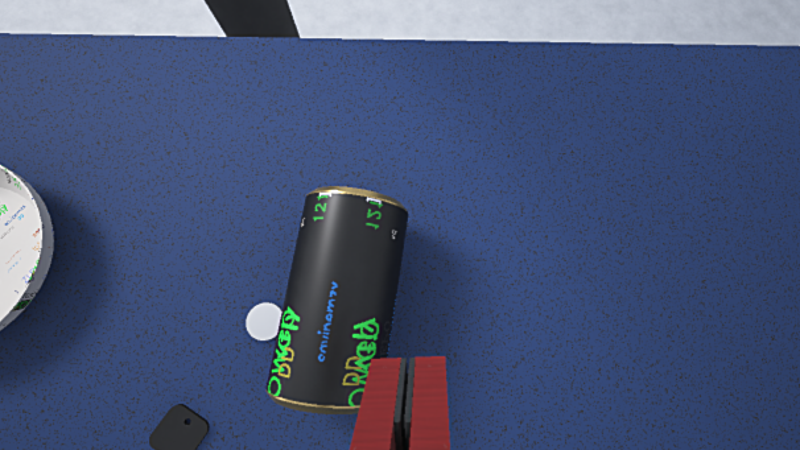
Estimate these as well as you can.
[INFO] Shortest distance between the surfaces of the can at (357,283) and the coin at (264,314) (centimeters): 1.7 cm
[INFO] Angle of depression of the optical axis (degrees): 79°
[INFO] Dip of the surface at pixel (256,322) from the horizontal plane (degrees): 0°
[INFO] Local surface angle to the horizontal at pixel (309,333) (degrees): 18°
